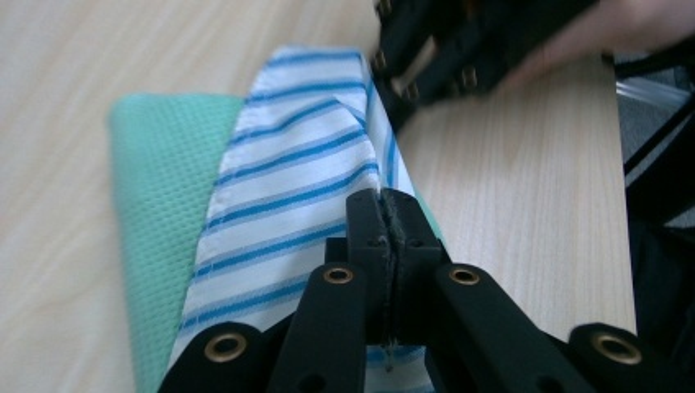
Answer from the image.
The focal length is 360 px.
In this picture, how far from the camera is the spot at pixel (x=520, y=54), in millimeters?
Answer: Depth: 135 mm.
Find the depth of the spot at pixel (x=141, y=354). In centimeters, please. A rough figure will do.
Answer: Around 14 cm.
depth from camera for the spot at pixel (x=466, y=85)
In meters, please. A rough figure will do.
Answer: The camera is 0.14 m from the spot at pixel (x=466, y=85).
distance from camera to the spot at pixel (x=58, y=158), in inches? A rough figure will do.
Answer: Roughly 7 in.
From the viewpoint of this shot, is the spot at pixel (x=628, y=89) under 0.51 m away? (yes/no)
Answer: no
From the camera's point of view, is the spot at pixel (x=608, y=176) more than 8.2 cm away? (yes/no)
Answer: yes
